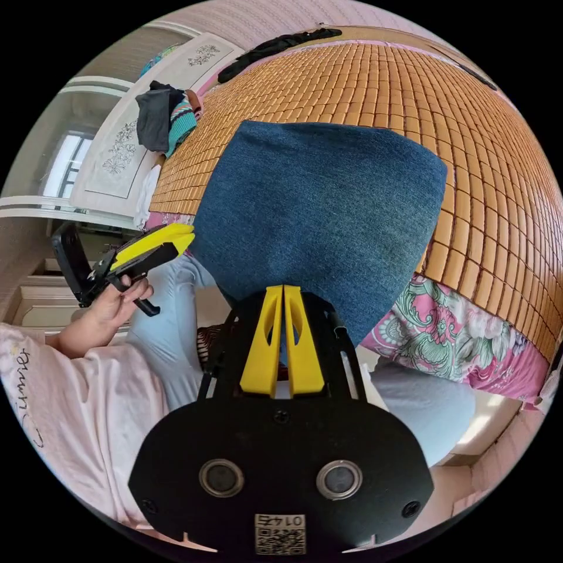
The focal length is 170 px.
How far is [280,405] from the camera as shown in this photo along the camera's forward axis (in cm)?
4.7

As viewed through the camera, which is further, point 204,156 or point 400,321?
point 204,156

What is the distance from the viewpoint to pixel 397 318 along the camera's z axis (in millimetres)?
142

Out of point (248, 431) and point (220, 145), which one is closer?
point (248, 431)

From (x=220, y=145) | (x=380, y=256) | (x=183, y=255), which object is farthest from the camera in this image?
(x=183, y=255)

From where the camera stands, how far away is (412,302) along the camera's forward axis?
0.132 metres

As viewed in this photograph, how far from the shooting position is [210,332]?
1.310 feet

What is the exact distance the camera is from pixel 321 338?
0.256 ft

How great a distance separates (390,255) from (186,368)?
1.141 ft

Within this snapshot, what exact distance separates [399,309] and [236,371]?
0.154 m

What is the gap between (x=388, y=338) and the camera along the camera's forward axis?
156 millimetres

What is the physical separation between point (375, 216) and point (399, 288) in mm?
63

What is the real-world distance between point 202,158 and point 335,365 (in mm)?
551

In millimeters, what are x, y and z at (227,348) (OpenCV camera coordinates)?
(-26, 28, 73)

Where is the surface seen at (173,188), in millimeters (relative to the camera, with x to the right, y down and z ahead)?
(-374, -338, 428)

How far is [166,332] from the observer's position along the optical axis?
29.4cm

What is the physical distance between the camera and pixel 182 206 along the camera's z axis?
0.369 meters

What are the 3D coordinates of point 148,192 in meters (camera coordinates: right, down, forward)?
(-0.666, -0.473, 0.572)

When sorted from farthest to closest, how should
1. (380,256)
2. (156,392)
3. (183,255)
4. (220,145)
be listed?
1. (183,255)
2. (220,145)
3. (156,392)
4. (380,256)

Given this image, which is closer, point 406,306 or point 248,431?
point 248,431

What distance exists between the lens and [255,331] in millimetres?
82

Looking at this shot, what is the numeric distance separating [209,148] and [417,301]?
561 mm

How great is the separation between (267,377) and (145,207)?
954mm
